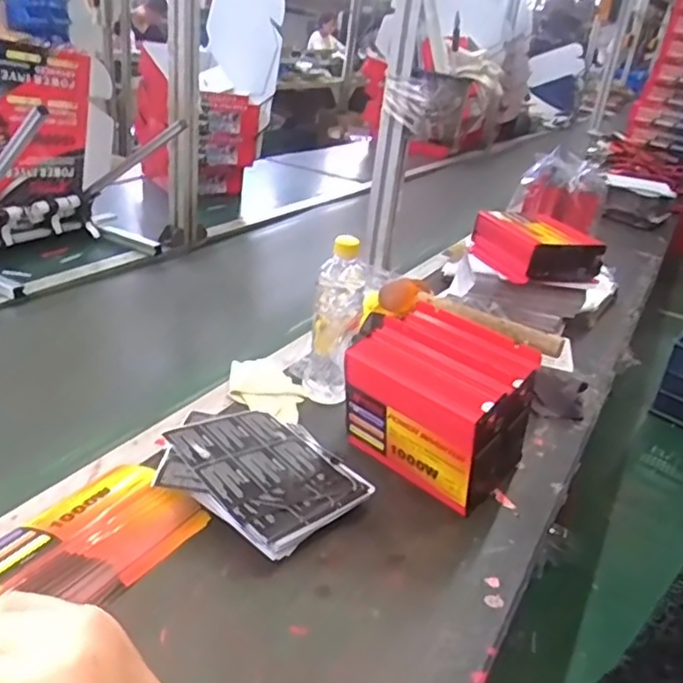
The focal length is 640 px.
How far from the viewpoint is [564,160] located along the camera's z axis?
4.659 ft

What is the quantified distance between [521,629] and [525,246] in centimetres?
85.1

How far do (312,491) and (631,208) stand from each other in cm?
143.5

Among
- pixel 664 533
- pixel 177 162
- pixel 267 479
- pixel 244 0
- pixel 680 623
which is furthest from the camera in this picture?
pixel 664 533

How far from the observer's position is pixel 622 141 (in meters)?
2.002

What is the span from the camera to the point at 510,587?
23.45 inches

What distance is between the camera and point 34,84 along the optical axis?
104.8 cm

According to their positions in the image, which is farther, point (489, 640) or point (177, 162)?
point (177, 162)

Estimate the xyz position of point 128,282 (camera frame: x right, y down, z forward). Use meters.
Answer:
(-0.373, -0.104, 1.130)

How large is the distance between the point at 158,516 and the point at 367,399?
24.0 cm

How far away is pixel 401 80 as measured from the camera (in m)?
0.921

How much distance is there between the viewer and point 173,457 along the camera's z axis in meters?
0.623

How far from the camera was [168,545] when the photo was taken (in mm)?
589

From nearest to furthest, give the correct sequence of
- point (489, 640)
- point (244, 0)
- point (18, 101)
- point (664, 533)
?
1. point (489, 640)
2. point (18, 101)
3. point (244, 0)
4. point (664, 533)

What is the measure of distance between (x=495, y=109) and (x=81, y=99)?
189.9 centimetres

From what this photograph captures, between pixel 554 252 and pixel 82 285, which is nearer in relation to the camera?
pixel 554 252

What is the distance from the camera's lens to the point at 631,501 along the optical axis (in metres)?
1.791

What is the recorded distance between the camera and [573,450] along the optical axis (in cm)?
80.3

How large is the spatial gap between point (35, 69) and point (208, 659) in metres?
0.955

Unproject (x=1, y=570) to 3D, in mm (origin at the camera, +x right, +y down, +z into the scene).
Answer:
(-268, 181, 508)

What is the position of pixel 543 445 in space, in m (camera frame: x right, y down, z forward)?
(0.252, 0.130, 0.804)

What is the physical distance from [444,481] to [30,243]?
0.866m
